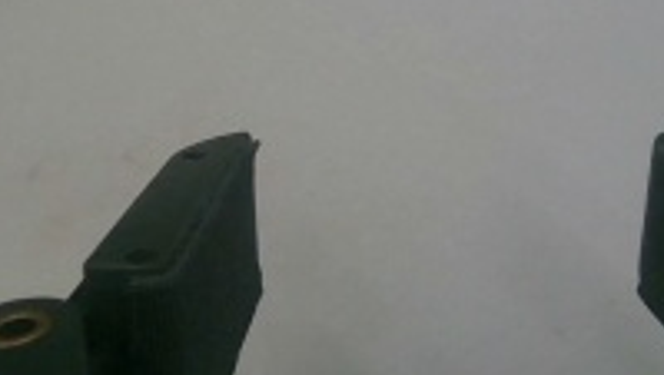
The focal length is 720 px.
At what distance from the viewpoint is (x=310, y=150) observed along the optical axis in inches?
7.31

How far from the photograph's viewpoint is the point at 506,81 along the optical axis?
0.199m

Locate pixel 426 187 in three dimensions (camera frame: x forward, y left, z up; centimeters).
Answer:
(17.8, -2.4, 0.0)

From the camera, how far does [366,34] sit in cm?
21.2

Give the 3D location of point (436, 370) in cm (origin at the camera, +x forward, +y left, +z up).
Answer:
(15.0, -2.2, -3.7)

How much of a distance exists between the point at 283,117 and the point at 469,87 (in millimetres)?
52

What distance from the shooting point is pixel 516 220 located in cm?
17.1

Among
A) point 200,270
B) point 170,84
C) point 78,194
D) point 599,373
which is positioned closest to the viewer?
point 200,270

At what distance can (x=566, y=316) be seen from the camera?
156mm

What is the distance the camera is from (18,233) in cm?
17.2

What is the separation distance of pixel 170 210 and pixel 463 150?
11.6 cm

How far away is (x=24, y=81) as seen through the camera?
202 mm

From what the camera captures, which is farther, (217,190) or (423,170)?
(423,170)

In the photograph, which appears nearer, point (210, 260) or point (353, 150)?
point (210, 260)

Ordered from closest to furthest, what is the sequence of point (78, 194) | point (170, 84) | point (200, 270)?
point (200, 270) < point (78, 194) < point (170, 84)

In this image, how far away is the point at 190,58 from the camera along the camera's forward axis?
207 millimetres

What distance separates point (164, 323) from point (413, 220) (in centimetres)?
10.8

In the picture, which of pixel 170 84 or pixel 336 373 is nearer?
pixel 336 373

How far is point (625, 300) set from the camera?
158mm

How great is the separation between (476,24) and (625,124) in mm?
54

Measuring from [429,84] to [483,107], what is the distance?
0.016 m

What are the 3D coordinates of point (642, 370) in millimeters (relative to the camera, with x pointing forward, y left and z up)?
(148, -64, -38)

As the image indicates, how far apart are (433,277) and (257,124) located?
2.47 inches
